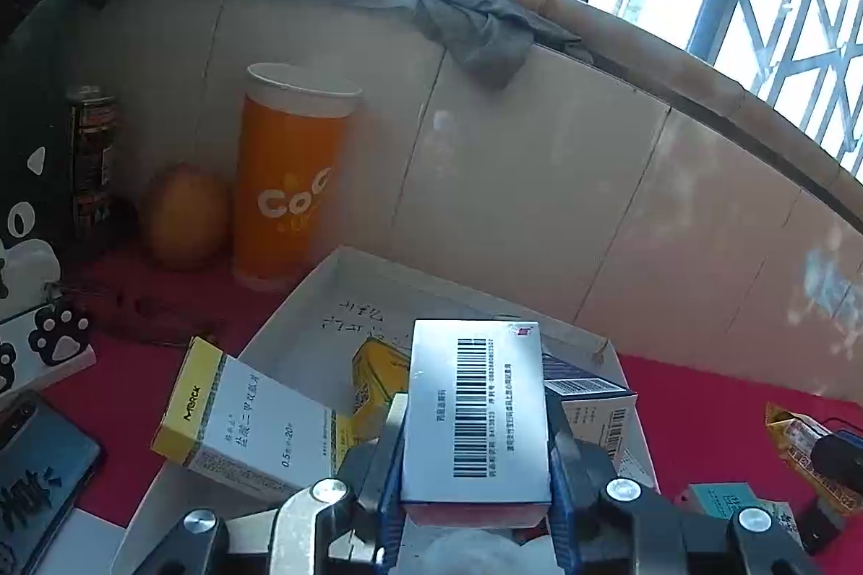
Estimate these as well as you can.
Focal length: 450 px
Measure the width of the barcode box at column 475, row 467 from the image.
I'd estimate 33 millimeters.
